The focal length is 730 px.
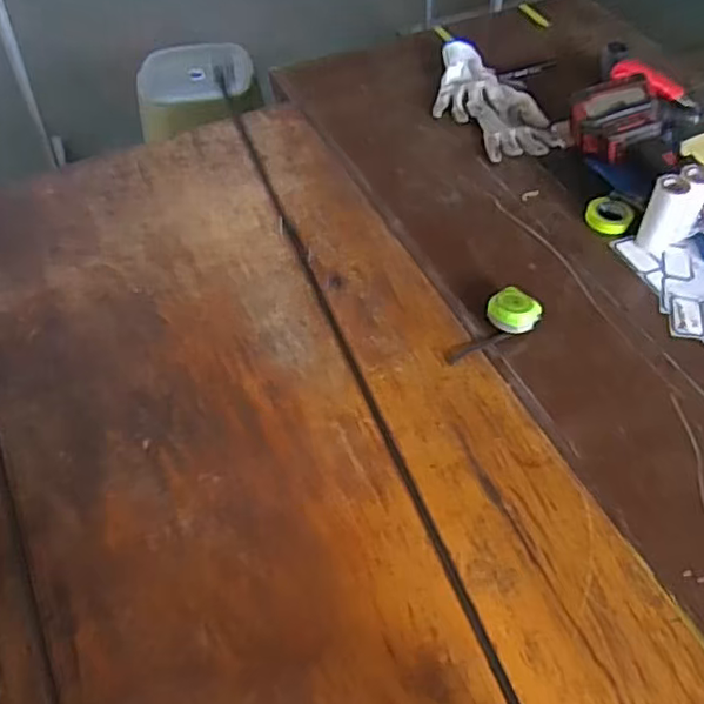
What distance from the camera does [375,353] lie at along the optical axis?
36.11 inches

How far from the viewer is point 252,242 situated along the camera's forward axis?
3.432 feet

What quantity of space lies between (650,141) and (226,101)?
3.535 feet

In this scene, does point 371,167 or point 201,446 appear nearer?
point 201,446

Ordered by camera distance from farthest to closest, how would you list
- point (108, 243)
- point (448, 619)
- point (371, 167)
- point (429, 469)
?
point (371, 167), point (108, 243), point (429, 469), point (448, 619)

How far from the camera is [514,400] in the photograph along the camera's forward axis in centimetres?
86.2

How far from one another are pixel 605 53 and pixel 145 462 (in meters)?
1.115

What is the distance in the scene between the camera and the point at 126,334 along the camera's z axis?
0.943 meters

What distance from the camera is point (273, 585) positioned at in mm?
727

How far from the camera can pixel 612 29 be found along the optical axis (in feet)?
4.793

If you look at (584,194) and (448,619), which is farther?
(584,194)

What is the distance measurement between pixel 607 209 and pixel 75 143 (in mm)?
2054

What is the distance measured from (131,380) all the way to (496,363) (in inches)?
17.82

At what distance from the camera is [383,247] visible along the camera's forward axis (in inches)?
41.06

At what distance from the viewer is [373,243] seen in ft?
3.446

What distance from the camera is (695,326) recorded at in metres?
0.944

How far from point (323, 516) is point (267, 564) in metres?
0.077

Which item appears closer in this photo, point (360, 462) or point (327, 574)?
point (327, 574)

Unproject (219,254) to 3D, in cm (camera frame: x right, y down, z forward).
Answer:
(-19.0, -13.9, 103.2)

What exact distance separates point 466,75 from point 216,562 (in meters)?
0.964

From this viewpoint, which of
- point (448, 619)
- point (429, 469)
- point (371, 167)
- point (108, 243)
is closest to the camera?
point (448, 619)

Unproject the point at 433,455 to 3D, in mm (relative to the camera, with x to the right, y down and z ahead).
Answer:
(91, 116, 817)

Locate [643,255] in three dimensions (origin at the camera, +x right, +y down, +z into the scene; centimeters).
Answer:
(41.0, -13.6, 102.5)
